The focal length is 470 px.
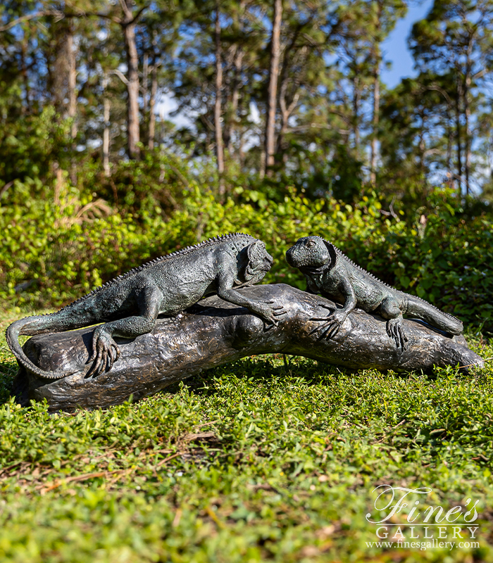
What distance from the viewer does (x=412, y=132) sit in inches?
915

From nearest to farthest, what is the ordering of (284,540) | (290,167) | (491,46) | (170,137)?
(284,540) < (290,167) < (491,46) < (170,137)

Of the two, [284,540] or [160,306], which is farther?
[160,306]

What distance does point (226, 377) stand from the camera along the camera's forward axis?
4297 mm

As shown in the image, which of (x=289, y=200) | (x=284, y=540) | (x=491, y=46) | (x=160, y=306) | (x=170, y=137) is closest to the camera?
(x=284, y=540)

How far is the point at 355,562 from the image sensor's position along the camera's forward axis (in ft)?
6.30

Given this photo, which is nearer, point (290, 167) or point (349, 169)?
point (349, 169)

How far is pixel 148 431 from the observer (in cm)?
313

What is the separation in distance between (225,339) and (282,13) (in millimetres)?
16695

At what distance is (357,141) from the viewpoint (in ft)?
69.6

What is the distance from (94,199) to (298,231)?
21.5ft

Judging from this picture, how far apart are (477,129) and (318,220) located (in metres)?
17.1

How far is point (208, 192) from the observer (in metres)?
9.35

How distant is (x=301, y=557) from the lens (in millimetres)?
1956

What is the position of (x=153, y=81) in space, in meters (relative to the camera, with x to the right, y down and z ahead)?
(-4.65, -9.99, 23.22)

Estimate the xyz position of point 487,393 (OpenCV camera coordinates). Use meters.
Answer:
(1.92, 0.90, 3.71)

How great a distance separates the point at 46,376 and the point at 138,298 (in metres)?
0.88

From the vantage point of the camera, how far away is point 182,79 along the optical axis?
75.3 ft

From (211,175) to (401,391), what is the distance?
906cm

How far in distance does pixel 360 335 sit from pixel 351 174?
28.3ft

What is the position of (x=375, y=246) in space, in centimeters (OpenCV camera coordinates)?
(210, -57, 755)

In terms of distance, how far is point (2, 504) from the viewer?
2.35 meters
